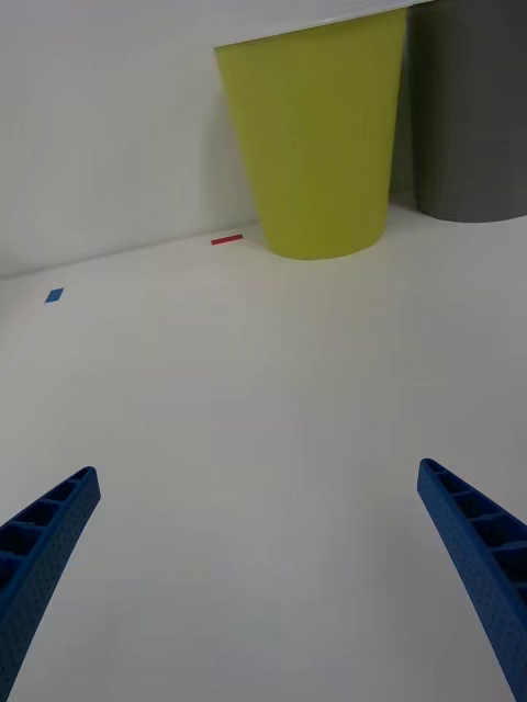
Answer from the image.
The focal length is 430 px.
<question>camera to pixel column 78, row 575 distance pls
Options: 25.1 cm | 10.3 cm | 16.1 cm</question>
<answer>25.1 cm</answer>
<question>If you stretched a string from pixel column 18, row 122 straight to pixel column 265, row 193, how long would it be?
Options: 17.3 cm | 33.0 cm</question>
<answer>33.0 cm</answer>
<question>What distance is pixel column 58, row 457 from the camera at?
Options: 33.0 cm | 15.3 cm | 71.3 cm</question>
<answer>33.0 cm</answer>
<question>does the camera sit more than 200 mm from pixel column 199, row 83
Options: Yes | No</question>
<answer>Yes</answer>
